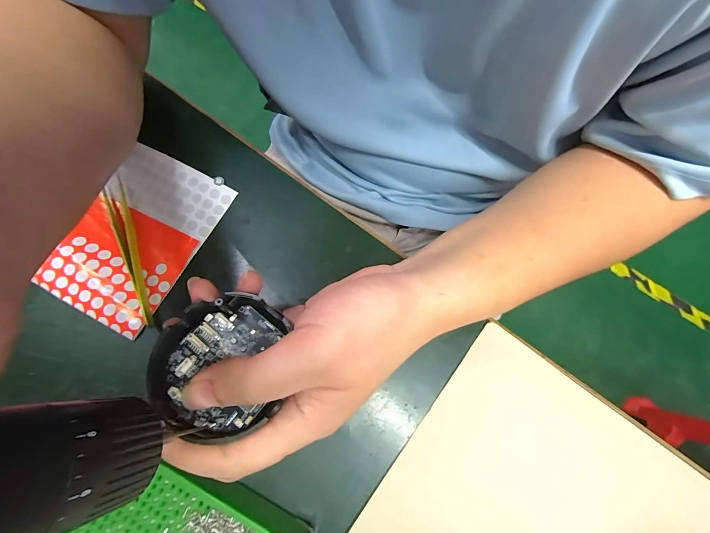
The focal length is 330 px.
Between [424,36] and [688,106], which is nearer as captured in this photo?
[688,106]

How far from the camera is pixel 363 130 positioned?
312 millimetres

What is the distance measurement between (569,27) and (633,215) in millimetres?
125

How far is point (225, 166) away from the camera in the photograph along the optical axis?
26.4 cm

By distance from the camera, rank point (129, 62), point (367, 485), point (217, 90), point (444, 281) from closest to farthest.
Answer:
point (444, 281) → point (367, 485) → point (129, 62) → point (217, 90)

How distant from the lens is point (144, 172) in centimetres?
25.7

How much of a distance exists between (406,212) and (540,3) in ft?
0.67

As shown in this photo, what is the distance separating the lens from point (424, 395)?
0.22 m

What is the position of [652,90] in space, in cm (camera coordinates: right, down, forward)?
(17.2, -10.2, 18.9)

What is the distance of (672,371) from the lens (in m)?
0.94

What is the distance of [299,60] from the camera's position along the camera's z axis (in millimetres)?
251

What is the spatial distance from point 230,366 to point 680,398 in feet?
4.08

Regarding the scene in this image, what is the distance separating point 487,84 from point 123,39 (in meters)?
0.25

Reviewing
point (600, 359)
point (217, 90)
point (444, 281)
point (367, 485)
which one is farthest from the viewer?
point (600, 359)

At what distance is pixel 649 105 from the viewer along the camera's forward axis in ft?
0.64

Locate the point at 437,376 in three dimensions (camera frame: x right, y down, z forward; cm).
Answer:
(5.6, 7.4, 22.0)

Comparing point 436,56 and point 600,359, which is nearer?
point 436,56

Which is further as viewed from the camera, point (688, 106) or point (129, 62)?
point (129, 62)

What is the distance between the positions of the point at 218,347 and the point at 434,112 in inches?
10.02

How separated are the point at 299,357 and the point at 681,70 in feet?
0.80

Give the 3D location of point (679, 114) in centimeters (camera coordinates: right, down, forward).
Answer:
(18.2, -8.6, 18.4)

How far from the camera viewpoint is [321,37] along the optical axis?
239 mm

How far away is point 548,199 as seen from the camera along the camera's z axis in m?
0.23
